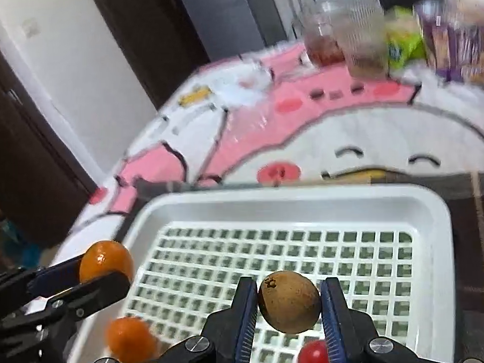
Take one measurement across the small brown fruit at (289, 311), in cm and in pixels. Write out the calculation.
Physical size ≈ 2.6 cm
Opposite edges: (289, 270), (289, 335)
Size in the image = 335 − 270 = 65 px
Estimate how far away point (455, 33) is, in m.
0.312
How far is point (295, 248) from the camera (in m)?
0.264
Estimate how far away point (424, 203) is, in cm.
22.4
